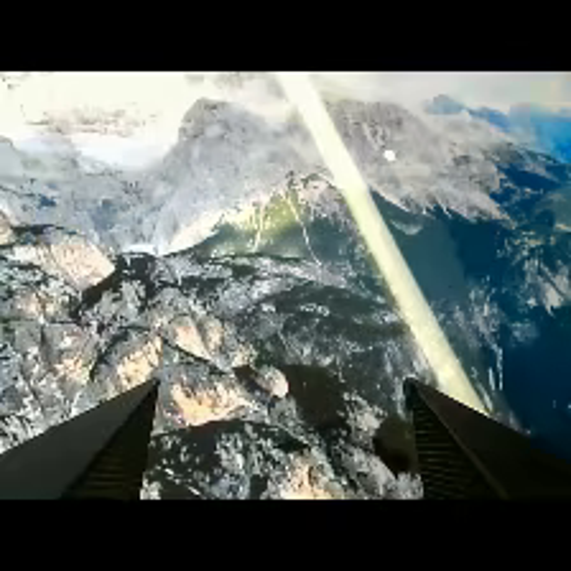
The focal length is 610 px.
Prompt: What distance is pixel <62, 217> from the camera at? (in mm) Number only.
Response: 529

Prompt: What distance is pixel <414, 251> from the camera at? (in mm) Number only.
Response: 642

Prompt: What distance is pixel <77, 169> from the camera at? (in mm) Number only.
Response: 557

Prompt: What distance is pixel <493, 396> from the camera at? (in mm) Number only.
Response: 597

